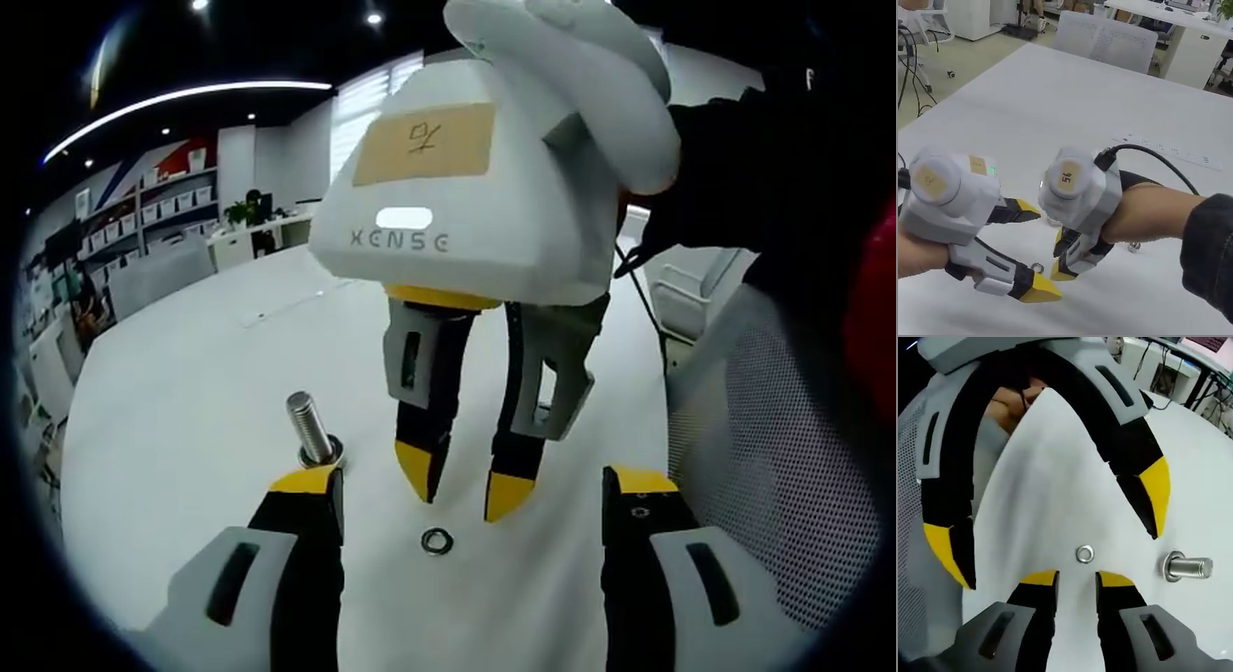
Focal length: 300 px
1. Which is nearest the camera out of pixel 370,479 and pixel 309,255?
pixel 370,479
2. Checking: how far is the upright bolt at 311,427 from the small steel washer at 437,537 (cm)? A rough figure will do. Just the number.
10
3. Can you estimate how far pixel 414,238 is from pixel 522,363 (cm)? A rough figure will do. Just the number.
8
4. Let me know the depth of the upright bolt at 311,427. Give it in cm. A rough figure will do. Just the number.
16
5. Depth of the small steel washer at 437,537 from the viewer (cm)? A rough figure will do. Just the number.
15
6. Quick check: how far is pixel 498,328 from pixel 309,255 (cm)? A rough figure will do. Just the number.
73
